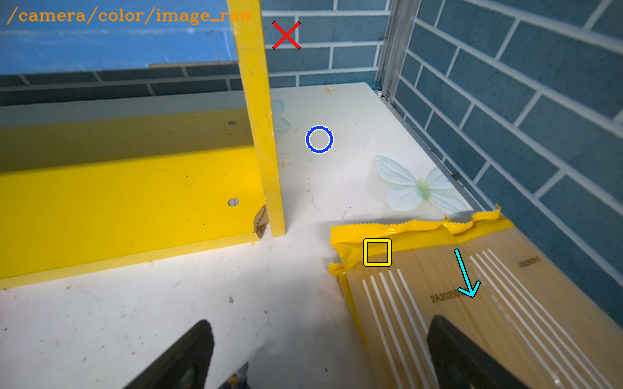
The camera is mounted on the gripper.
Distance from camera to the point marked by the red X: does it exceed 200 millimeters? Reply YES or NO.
YES
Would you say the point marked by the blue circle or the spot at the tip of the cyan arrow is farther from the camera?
the point marked by the blue circle
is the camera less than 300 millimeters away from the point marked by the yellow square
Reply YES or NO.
YES
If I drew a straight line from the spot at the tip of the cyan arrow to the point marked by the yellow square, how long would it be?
59 millimeters
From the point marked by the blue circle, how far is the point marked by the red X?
201 millimeters
